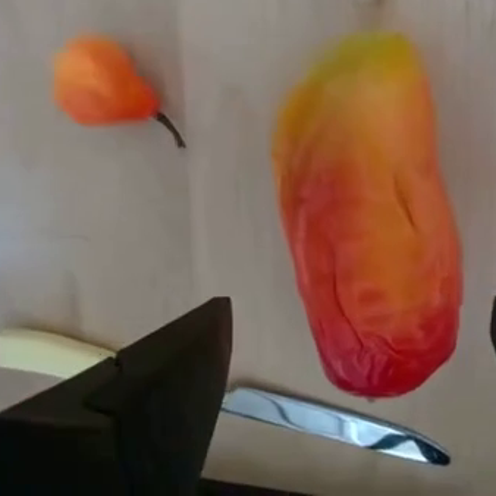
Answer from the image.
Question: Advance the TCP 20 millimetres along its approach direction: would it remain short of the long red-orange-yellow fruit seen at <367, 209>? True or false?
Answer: true

